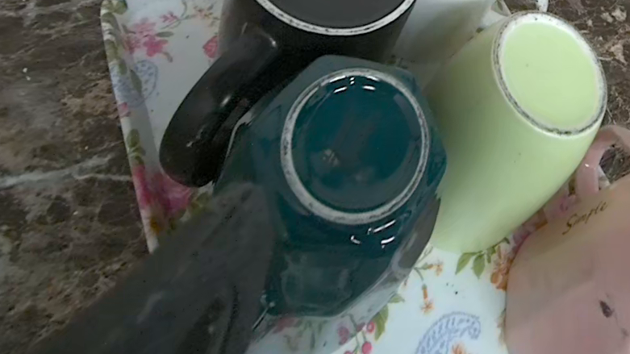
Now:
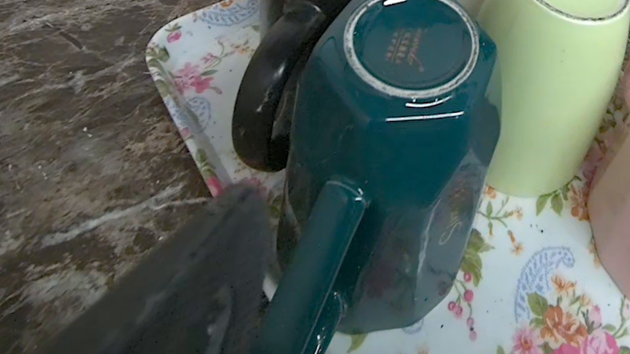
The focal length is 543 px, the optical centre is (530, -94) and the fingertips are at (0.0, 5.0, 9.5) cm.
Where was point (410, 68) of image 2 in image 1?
[346, 177]
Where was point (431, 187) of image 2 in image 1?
[341, 301]
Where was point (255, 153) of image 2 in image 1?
[181, 173]
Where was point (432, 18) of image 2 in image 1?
[385, 115]
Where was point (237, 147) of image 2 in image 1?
[163, 164]
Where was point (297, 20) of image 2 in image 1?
[252, 49]
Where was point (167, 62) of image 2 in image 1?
[123, 15]
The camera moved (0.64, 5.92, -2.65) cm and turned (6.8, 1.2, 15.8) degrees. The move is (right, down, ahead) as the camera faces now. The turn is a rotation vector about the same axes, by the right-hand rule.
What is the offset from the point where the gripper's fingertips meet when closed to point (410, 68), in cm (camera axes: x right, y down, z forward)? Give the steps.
In image 1: (346, 177)
Lens distortion: small
Without the rotation = (346, 177) rotated by (-6.8, -1.2, -15.8) degrees = (416, 311)
Disparity in y = 311 - 68 = 243 px
Pixels from centre = 311 - (-94) = 405 px
Depth = (focal length · move down - pixels from centre · move ahead) / disparity = (543 · 5.92 - 405 · (-2.65)) / 243 = (3214.56 - (-1073.25)) / 243 = 4287.81 / 243 = 17.6 cm
Right of the camera ≈ -3.9 cm
Down from the camera ≈ 4.9 cm
Offset = (right, down, depth) - fingertips = (-3.9, 4.9, 17.6) - (0.0, 5.0, 9.5) = (-3.9, -0.1, 8.1) cm
Between the fingers? no
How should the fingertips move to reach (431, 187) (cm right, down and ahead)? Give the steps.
In image 1: (341, 301)
Lens distortion: small
Without the rotation = (341, 301) rotated by (-6.8, -1.2, -15.8) degrees = (445, 456)
Disparity in y = 456 - 187 = 269 px
Pixels from centre = 456 - (-94) = 550 px
Depth = (focal length · move down - pixels from centre · move ahead) / disparity = (543 · 5.92 - 550 · (-2.65)) / 269 = (3214.56 - (-1457.5)) / 269 = 4672.06 / 269 = 17.4 cm
Right of the camera ≈ -3.2 cm
Down from the camera ≈ 8.4 cm
Offset = (right, down, depth) - fingertips = (-3.2, 8.4, 17.4) - (0.0, 5.0, 9.5) = (-3.2, 3.4, 7.9) cm
Between the fingers? no
